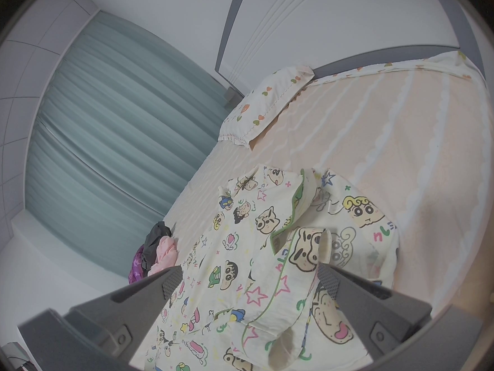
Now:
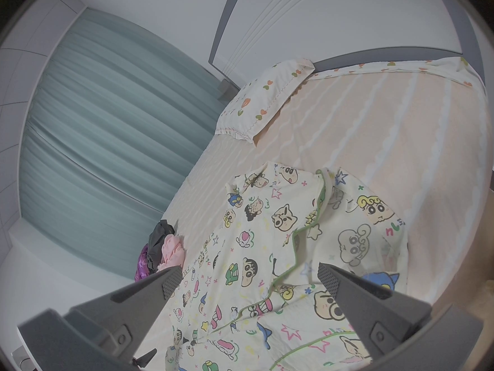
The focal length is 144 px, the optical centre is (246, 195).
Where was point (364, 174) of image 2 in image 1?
[353, 174]
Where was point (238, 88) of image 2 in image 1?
[243, 96]
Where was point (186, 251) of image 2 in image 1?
[179, 253]
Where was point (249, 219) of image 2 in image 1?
[236, 221]
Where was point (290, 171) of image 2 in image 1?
[277, 172]
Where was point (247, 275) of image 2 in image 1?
[227, 278]
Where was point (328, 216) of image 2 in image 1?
[310, 218]
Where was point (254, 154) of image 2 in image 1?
[249, 158]
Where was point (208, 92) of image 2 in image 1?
[215, 99]
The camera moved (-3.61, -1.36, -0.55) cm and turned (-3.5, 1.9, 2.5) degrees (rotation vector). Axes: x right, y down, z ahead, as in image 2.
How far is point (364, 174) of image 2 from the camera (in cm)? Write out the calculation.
In image 1: (353, 174)
Lens distortion: too large to triangulate
Depth ~ 17.3 cm
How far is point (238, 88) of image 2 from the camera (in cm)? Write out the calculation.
In image 1: (243, 96)
Lens distortion: too large to triangulate
Depth ~ 110.5 cm
